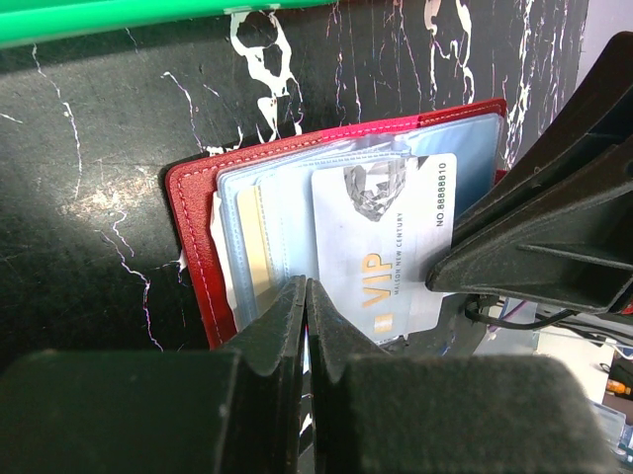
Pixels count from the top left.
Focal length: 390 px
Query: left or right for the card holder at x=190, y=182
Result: Left.
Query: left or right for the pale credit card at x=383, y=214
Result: Right.
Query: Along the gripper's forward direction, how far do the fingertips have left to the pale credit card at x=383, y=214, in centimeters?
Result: 1.6 cm.
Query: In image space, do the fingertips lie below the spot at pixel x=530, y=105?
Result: Yes.
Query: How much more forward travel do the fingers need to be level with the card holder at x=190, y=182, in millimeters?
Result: 6 mm.
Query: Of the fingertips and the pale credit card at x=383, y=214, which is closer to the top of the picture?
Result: The pale credit card at x=383, y=214.
